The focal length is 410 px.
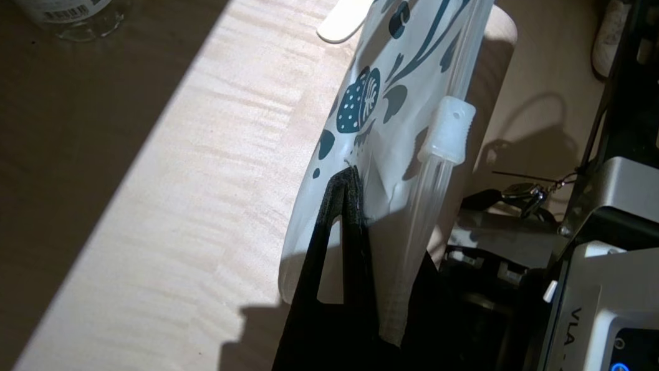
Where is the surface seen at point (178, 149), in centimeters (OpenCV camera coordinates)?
(-9.8, -2.3, 26.1)

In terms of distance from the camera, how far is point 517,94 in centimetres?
118.9

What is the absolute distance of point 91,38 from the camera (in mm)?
275

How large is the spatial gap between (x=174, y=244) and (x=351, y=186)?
0.17m

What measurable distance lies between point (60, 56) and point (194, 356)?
8.63 inches

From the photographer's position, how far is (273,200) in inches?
10.06

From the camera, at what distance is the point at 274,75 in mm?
279

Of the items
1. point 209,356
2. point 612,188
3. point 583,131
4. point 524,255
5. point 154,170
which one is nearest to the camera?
point 209,356

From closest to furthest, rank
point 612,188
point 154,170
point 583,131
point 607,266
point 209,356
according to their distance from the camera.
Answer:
1. point 209,356
2. point 154,170
3. point 607,266
4. point 612,188
5. point 583,131

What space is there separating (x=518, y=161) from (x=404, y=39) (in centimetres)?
113.1

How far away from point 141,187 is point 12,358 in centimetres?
11.8

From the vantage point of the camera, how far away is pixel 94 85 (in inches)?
10.59

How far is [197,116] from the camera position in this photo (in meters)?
0.27

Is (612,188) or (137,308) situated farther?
(612,188)

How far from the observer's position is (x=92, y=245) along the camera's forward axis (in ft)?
0.79

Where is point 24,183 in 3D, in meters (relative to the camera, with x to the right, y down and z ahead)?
(-0.191, -0.002, 0.249)

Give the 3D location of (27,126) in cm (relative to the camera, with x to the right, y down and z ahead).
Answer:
(-19.6, -3.8, 25.8)

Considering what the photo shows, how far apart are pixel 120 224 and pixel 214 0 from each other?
0.558ft

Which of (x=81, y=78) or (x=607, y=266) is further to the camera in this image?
(x=607, y=266)

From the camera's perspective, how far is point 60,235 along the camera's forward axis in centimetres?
24.1

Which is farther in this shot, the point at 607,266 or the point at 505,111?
the point at 505,111

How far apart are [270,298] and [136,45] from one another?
19.6 cm

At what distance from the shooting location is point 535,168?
1.13 meters
